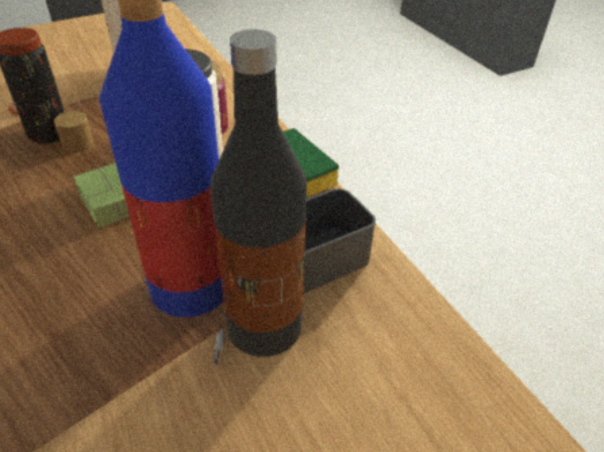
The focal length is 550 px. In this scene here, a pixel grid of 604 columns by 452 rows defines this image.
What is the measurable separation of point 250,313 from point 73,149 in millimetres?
435

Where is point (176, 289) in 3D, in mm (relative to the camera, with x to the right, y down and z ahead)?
(-123, 62, 532)

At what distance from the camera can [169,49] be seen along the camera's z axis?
401 millimetres

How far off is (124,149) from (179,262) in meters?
0.125

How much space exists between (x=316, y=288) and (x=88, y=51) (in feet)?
2.277

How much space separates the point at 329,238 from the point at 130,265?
23.0 cm

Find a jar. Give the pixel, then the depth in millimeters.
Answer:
(30,82), 717 millimeters

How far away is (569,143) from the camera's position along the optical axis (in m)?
1.969

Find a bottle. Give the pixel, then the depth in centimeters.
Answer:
(260, 208), 40.2 centimeters

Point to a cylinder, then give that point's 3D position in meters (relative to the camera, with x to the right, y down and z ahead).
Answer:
(73, 131), at (-0.313, -0.129, 0.749)

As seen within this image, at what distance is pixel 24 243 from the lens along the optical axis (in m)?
0.636

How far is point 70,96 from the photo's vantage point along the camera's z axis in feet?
2.909

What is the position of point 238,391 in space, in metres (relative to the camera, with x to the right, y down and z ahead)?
(-0.059, 0.154, 0.502)

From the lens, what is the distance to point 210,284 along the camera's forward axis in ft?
1.781

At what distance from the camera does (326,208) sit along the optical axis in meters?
0.634

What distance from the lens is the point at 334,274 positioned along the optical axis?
0.598 meters

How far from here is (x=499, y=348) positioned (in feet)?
4.303
